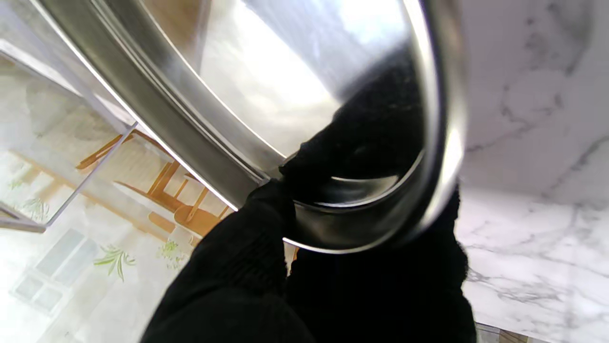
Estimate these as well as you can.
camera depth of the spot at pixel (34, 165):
0.576 m
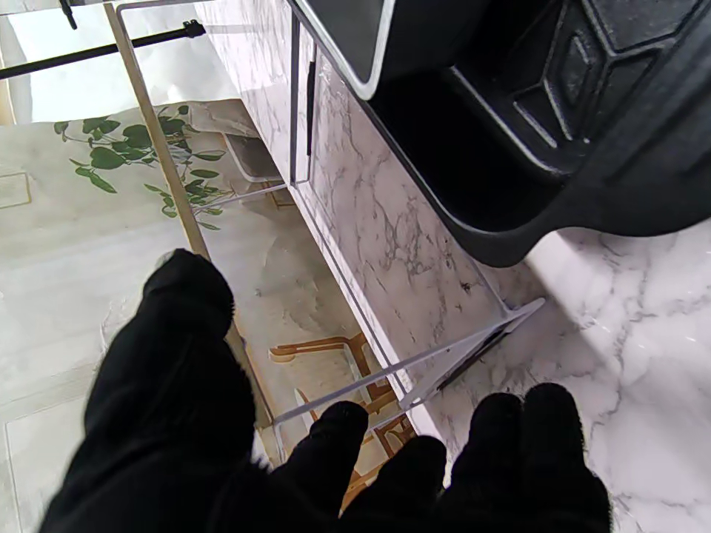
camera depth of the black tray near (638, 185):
0.121 m
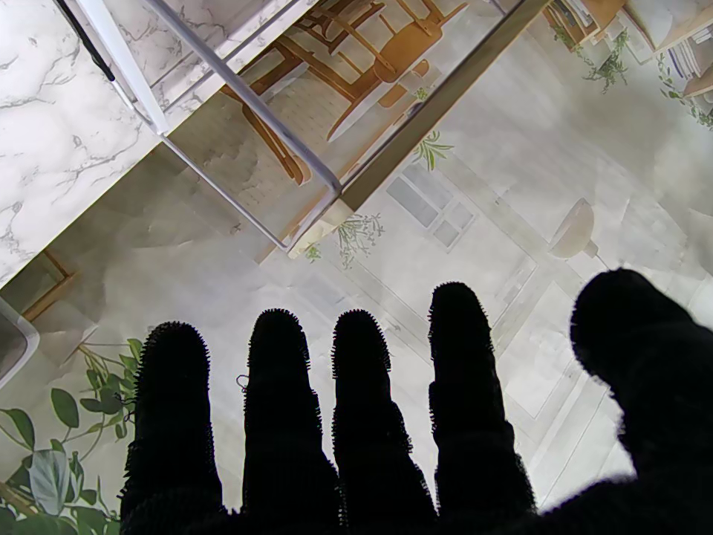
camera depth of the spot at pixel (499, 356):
0.688 m
